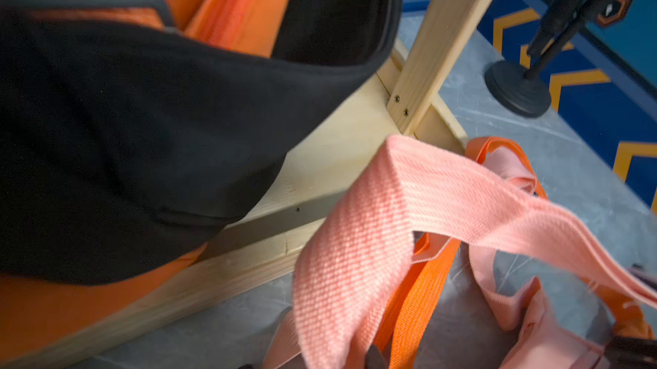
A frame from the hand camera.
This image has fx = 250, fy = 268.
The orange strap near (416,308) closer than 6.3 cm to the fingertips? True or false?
False.

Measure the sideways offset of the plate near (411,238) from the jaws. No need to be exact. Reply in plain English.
I can't spot any plate.

